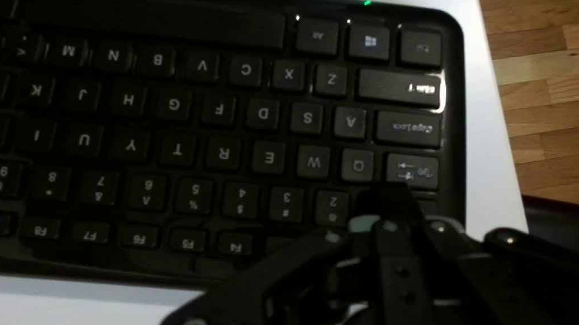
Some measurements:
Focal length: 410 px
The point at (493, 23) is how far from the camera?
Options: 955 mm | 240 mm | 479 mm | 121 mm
955 mm
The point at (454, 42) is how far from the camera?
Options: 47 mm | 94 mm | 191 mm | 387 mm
191 mm
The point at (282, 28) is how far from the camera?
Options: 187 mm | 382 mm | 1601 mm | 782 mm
187 mm
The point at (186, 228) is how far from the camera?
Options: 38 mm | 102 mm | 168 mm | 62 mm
168 mm
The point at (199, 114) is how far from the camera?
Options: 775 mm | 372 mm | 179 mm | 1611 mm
179 mm
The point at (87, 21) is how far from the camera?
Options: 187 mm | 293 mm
187 mm
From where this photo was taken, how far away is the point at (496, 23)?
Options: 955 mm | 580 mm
955 mm
